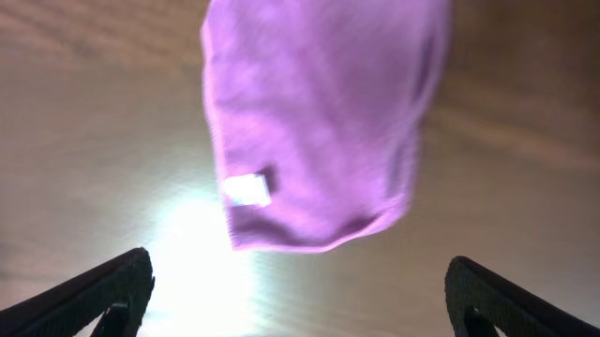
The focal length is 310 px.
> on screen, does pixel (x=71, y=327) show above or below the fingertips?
below
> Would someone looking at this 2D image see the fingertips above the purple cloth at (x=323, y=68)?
no
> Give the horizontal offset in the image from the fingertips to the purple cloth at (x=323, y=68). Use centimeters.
right by 1.8
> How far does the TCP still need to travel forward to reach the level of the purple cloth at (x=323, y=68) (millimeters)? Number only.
153
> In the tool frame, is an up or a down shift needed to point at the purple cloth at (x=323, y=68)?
up
